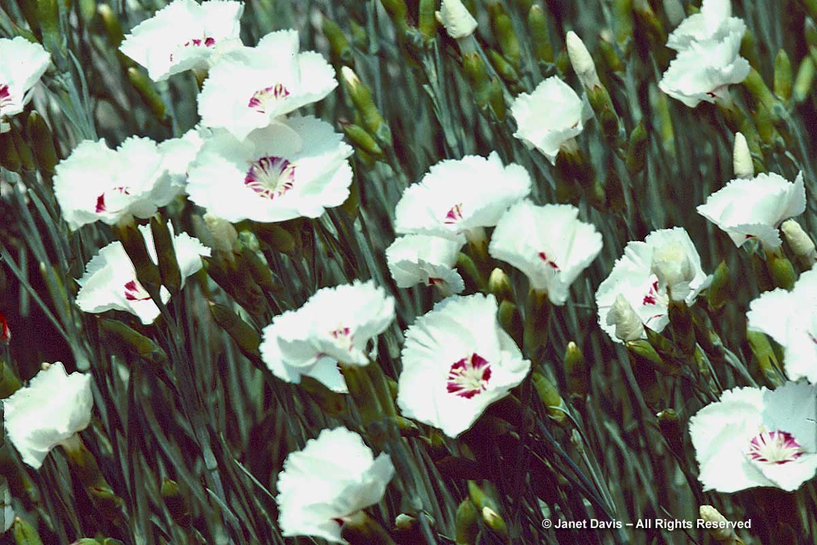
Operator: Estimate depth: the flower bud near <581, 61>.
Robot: 33.4 cm
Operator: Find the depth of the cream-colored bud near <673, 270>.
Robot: 28.0 cm
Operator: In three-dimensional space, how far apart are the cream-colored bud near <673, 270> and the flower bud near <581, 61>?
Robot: 7.3 cm
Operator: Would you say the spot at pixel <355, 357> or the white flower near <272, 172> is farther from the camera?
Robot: the white flower near <272, 172>
